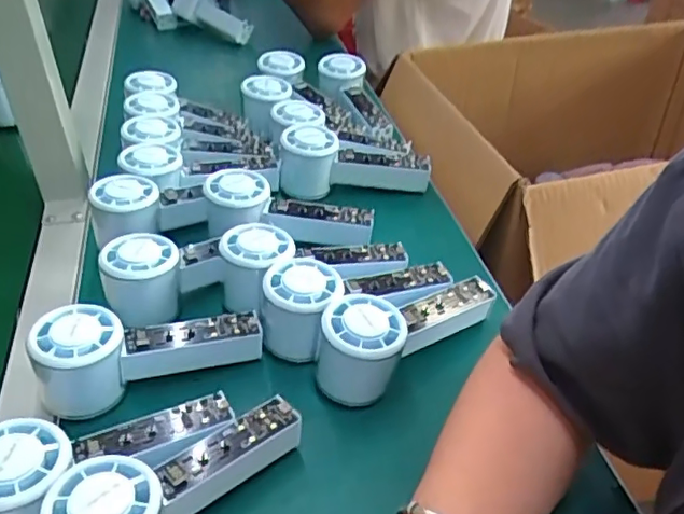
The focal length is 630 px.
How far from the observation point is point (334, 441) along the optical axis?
428 millimetres

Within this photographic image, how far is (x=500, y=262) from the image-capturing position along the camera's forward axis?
67.7 cm

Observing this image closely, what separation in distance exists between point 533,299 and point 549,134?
71.2 centimetres

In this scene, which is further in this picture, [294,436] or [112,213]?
[112,213]

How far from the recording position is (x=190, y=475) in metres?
0.355

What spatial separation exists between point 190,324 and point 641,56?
2.880 feet

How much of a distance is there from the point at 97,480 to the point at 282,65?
0.599 meters

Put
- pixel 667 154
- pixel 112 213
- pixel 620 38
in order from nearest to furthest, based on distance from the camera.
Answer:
pixel 112 213, pixel 620 38, pixel 667 154

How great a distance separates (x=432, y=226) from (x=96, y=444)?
0.403 meters

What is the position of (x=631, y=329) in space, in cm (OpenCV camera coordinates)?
(13.3, 3.3, 29.0)

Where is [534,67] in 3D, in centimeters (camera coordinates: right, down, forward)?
(28.8, -28.4, 94.5)

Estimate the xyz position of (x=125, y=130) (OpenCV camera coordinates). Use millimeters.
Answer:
(-213, -124, 623)

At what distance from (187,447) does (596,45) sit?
86.7 cm

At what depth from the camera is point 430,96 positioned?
0.959m

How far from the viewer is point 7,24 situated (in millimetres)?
507

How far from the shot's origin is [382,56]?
131.2 cm

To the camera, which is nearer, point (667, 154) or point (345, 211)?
point (345, 211)

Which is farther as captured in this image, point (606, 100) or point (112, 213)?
point (606, 100)

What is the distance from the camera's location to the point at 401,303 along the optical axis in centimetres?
48.3

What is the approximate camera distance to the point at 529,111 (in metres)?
0.992

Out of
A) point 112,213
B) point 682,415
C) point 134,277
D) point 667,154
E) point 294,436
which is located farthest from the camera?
point 667,154

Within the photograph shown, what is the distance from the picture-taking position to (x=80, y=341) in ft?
1.331

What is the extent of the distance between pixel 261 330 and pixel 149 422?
0.107m
